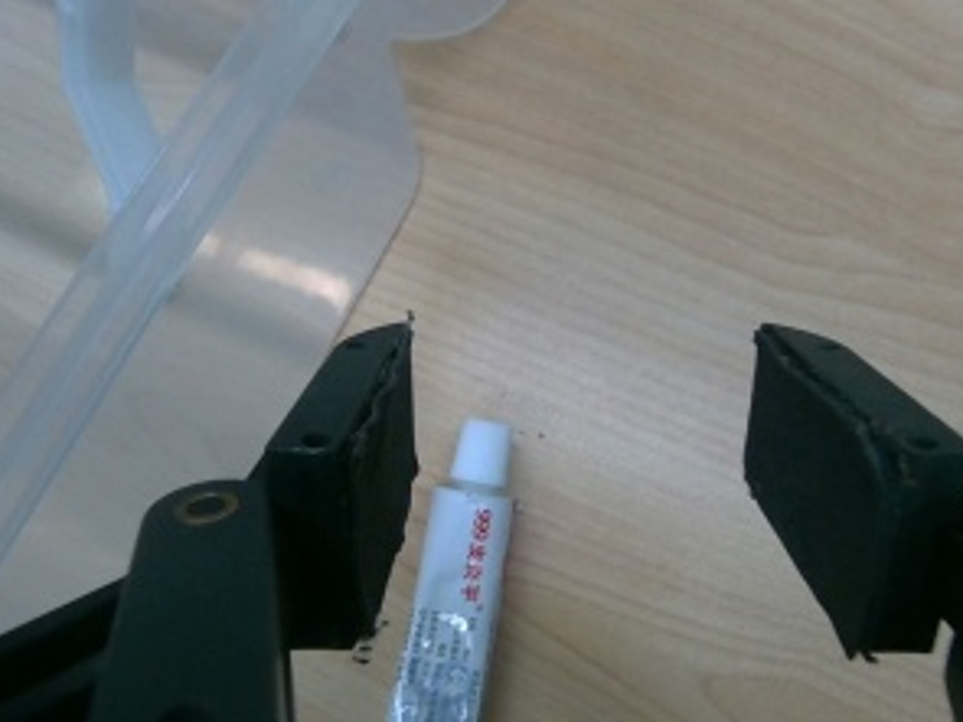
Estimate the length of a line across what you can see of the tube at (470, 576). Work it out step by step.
Actual size ≈ 2.1 cm
Edge pixels: (419, 567), (502, 583)
Size in pixels = sqrt((502 - 419)^2 + (583 - 567)^2) = 85 px
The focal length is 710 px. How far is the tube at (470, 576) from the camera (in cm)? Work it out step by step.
Distance = focal length * actual size / size in pixels = 710 * 2.1 / 85 = 17.5 cm
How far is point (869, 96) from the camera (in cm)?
22.5
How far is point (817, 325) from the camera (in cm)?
20.4
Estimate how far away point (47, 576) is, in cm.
18.9
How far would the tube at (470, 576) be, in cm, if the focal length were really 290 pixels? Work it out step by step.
Distance = focal length * actual size / size in pixels = 290 * 2.1 / 85 = 7.2 cm
